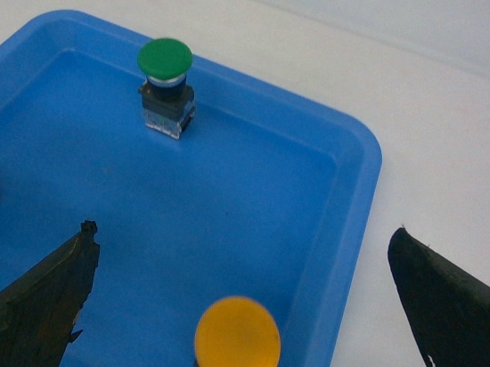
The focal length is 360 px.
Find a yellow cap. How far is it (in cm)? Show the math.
Position in the image: (238, 335)
Opposite edges: (196, 331), (279, 331)
Size in pixels = 279 − 196 = 83 px
True size ≈ 3.7 cm
Depth = focal length × true size ÷ size in pixels = 360 × 3.7 ÷ 83 = 16.0 cm
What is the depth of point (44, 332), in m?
0.075
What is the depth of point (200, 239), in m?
0.258
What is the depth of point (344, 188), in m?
0.268
